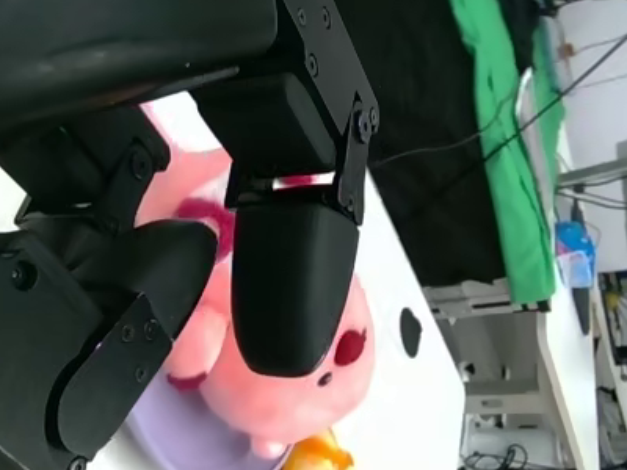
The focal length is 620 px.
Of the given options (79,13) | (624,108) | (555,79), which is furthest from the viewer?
(624,108)

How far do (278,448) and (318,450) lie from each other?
8.2cm

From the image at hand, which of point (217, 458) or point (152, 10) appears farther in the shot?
point (217, 458)

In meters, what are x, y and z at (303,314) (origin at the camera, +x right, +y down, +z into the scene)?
(-0.002, 0.014, 0.115)

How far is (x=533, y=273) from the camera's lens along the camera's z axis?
1032mm

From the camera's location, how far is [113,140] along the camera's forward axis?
0.126 metres

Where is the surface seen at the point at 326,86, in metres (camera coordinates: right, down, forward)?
(0.003, -0.030, 0.125)

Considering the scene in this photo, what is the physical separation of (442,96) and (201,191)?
0.674 m

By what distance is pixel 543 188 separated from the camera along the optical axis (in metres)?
1.129

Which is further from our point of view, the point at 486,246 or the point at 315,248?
the point at 486,246

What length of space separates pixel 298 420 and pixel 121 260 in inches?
9.86

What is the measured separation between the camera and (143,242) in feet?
0.384

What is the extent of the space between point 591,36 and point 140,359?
6.615ft

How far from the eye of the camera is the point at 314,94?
4.84 inches

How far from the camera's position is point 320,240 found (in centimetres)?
11.9

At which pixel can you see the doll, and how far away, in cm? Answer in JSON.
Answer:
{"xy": [232, 386], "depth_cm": 32.4}

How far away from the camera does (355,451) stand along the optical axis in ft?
1.839

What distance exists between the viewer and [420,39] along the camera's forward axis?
84.7cm
